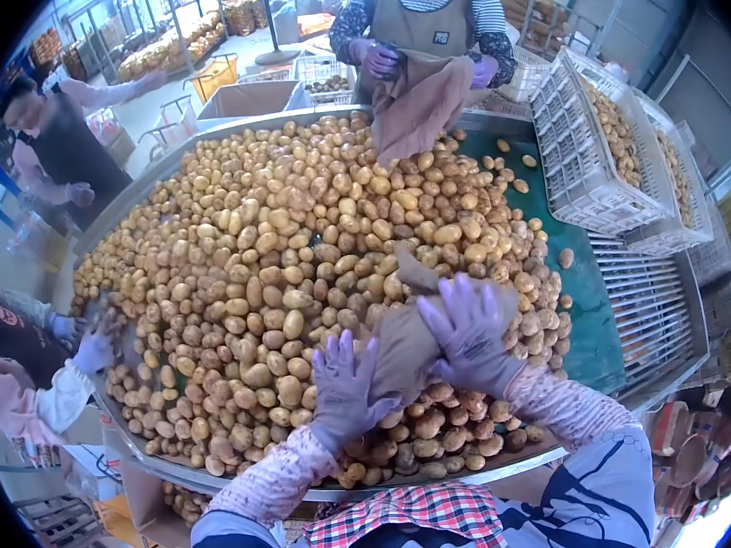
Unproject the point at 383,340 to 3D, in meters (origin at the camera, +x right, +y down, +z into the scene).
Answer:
(0.025, 0.092, 0.380)

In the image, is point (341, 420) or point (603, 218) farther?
point (603, 218)

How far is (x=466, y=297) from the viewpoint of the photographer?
362 mm

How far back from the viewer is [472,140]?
2.616ft

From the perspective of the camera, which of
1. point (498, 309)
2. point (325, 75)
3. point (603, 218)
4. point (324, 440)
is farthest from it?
point (325, 75)

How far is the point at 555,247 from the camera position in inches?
25.56

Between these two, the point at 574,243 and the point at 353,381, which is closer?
the point at 353,381

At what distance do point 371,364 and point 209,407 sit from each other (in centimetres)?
36.1

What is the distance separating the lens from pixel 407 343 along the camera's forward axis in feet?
1.152

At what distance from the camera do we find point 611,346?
1.727 feet

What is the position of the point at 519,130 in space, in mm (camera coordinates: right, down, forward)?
(519, -496, 762)

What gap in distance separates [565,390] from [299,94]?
3.820 feet

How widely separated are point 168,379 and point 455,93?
86.1 cm

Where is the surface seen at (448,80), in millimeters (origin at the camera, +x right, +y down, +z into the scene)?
(152, -367, 420)

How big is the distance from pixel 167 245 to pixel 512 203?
98.1cm

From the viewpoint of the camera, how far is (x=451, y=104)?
47.2 centimetres

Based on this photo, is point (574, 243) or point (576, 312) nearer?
point (576, 312)

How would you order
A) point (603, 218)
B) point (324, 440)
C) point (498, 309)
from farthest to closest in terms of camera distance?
point (603, 218)
point (498, 309)
point (324, 440)

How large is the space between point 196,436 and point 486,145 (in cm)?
111.9

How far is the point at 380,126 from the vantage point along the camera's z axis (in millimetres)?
584

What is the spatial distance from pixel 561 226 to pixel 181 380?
1.086 meters

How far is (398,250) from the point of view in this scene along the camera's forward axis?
44.2 cm

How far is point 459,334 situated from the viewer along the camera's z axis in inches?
13.60
